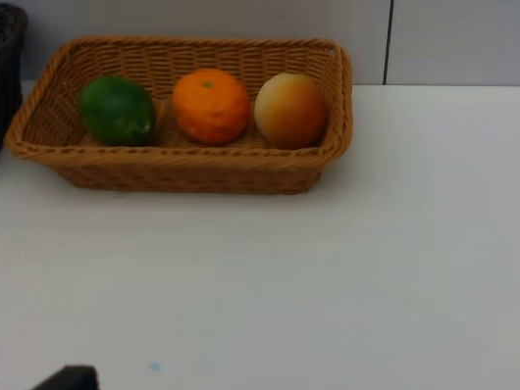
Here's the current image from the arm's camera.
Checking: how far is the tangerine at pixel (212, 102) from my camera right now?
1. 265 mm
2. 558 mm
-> 2. 558 mm
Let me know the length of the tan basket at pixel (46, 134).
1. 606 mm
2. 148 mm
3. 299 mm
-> 3. 299 mm
